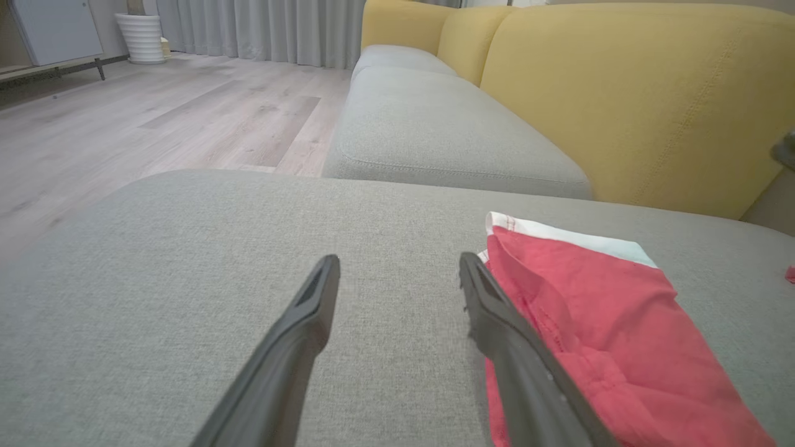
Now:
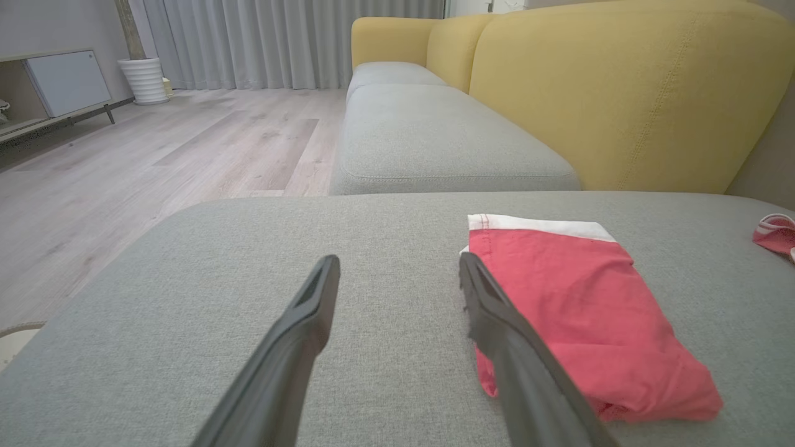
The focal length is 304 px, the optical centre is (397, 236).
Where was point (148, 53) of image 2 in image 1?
[148, 10]
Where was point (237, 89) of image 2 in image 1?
[239, 57]
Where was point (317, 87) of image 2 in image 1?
[322, 65]
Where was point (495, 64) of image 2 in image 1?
[511, 58]
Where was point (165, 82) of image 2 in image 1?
[163, 42]
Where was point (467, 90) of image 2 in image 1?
[478, 83]
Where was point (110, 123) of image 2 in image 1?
[100, 79]
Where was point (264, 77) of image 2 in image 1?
[268, 49]
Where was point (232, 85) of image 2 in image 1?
[234, 54]
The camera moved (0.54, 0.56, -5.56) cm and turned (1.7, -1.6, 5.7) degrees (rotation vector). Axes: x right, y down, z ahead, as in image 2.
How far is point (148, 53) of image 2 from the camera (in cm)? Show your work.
Match in image 1: (148, 10)
Lens distortion: too large to triangulate
Depth by eye ≈ 292.2 cm
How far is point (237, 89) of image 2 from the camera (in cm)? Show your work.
Match in image 1: (239, 57)
Lens distortion: small
Corrected for the turn = (239, 57) rotated by (-1.7, 1.6, -5.7) degrees = (236, 87)
Parallax in y = 87 - 89 = -2 px, too small to triangulate
Depth by eye ≈ 337.0 cm
